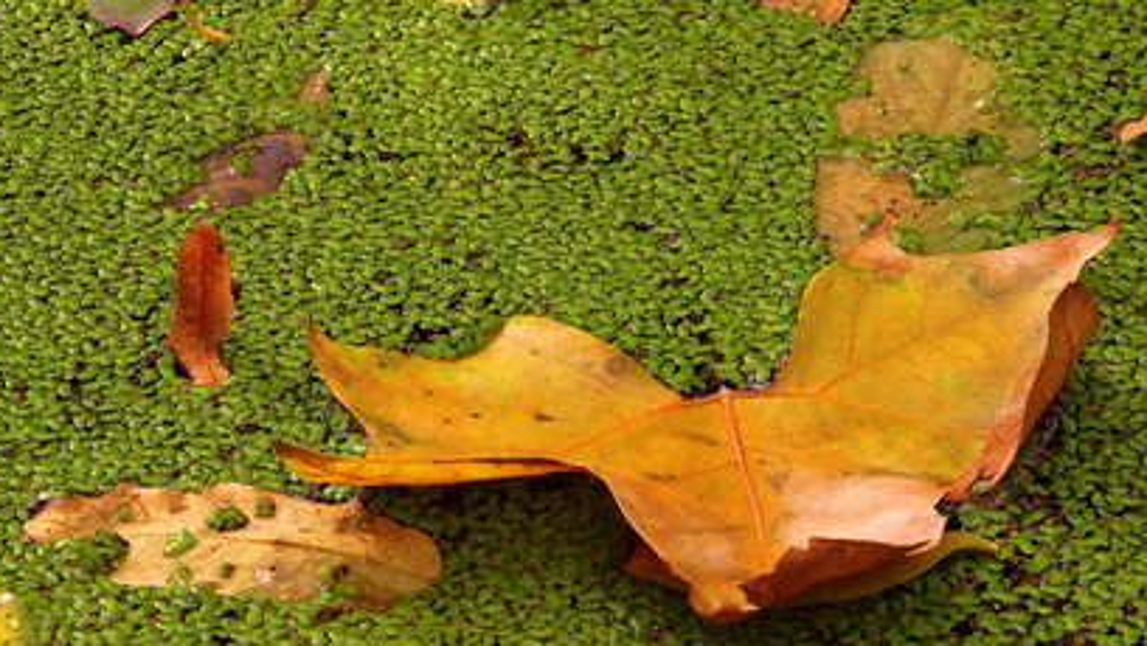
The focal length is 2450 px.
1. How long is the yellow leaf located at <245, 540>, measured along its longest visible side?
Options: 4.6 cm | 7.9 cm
7.9 cm
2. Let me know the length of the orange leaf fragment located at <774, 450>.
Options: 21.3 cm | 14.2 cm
14.2 cm
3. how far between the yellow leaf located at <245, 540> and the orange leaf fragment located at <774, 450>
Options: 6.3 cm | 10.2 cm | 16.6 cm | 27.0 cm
10.2 cm
